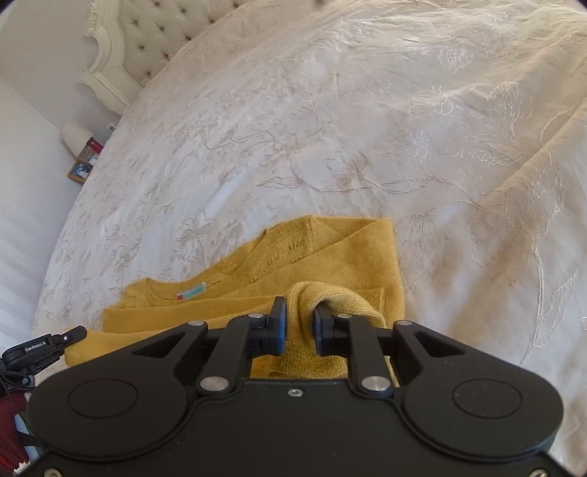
Tell me the depth offset from the spot at pixel x=503, y=212 to the spot at pixel x=202, y=228. Answer in millimeters. Digits only.
163
what is distance between the spot at pixel x=346, y=84 and the spot at pixel x=158, y=269
Answer in millimeters. Digits only.
343
what's the real distance the spot at pixel x=251, y=67 to the spot at pixel x=305, y=226
Answer in millimeters. Digits only.
538
Farther one, the spot at pixel x=305, y=226 or the spot at pixel x=314, y=33?
spot at pixel x=314, y=33
Quick one: the spot at pixel x=158, y=269 or the spot at pixel x=251, y=67, which is farther out from the camera?
spot at pixel x=251, y=67
Please tell me the depth of the spot at pixel x=346, y=84 as seen from the camera. Answer in millimeters. Digits only.
313
